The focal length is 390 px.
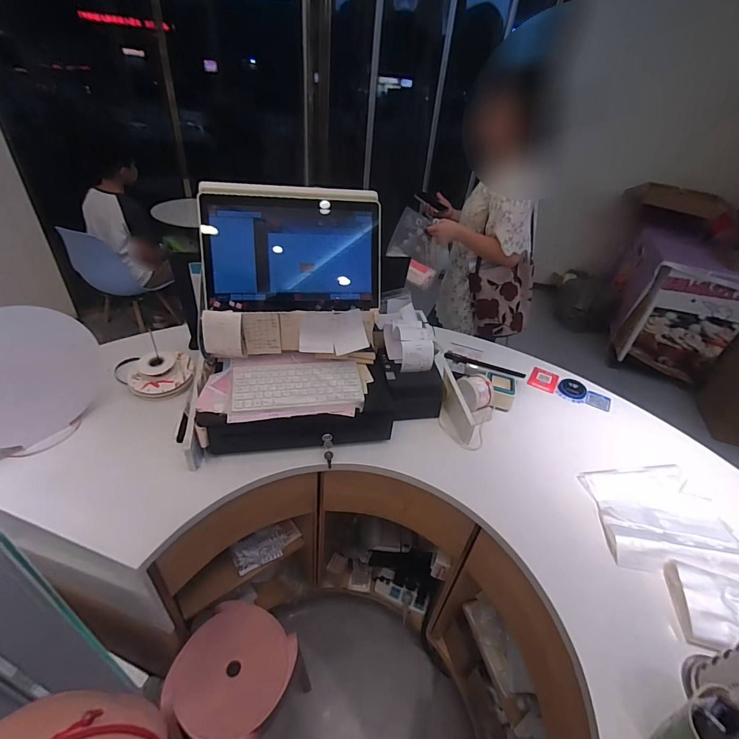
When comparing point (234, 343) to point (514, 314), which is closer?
point (234, 343)

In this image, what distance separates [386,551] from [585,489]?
71.6 centimetres

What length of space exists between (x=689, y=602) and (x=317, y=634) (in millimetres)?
1028

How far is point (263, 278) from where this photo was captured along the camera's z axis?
0.848 metres

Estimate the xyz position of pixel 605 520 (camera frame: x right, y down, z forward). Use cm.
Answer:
(48.8, 31.1, 79.7)

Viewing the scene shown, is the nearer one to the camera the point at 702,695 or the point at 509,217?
the point at 702,695

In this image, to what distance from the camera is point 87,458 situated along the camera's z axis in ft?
3.350

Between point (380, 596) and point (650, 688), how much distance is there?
0.857 m

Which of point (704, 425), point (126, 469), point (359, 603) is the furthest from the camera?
point (704, 425)

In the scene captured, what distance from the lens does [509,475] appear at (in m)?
0.903

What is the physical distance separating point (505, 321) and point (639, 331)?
136.4 centimetres

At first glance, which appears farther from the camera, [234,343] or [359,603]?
[359,603]

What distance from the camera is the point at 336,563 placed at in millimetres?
1303

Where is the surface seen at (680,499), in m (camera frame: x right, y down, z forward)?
(0.685, 0.287, 0.848)

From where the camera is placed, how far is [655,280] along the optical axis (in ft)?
7.225

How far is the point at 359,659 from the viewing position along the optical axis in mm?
1223

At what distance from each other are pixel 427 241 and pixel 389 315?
555 mm

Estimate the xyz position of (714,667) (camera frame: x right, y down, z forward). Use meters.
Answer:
(0.486, 0.420, 0.543)

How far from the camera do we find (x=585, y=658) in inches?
23.64

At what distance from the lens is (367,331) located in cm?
92.3

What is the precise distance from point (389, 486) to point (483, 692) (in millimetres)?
566

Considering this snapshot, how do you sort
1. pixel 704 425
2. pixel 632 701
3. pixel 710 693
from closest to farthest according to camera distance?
pixel 710 693, pixel 632 701, pixel 704 425

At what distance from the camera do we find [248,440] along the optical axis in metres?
0.860
